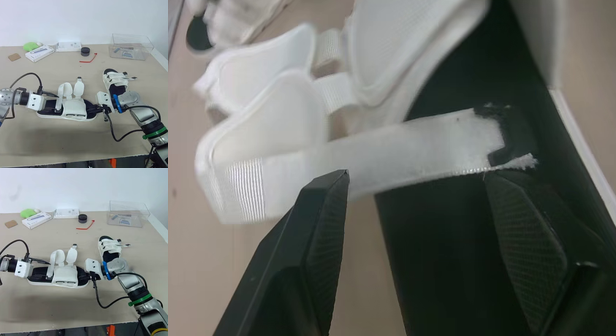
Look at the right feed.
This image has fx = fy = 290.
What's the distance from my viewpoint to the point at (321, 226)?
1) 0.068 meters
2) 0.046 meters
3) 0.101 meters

1) 0.068 meters

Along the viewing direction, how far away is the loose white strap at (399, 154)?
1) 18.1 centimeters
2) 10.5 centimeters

2) 10.5 centimeters

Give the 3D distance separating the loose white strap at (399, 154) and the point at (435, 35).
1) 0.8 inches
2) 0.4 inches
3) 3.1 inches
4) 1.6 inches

4) 1.6 inches

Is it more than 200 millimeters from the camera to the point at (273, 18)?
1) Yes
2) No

1) Yes

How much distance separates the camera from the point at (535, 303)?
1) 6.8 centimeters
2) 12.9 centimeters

1) 6.8 centimeters

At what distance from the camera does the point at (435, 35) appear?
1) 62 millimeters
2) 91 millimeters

2) 91 millimeters

